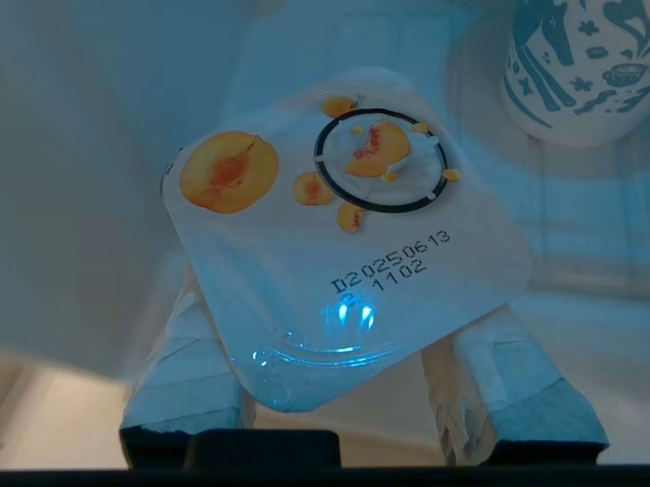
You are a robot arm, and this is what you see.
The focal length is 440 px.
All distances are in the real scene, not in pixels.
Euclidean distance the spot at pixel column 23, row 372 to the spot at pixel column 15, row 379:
0.2 in
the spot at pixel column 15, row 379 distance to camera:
8.6 in
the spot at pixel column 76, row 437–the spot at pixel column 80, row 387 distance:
0.9 in
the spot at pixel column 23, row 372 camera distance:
8.7 in
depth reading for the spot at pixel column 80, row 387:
8.5 in
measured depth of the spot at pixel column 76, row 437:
8.1 in
